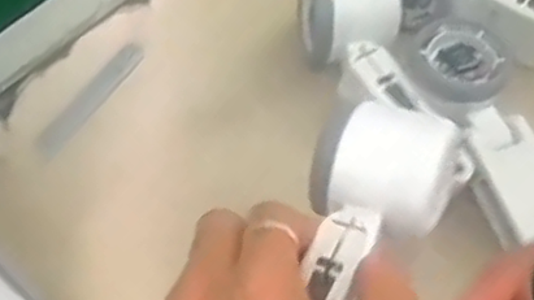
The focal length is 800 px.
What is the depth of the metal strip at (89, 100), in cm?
51.6
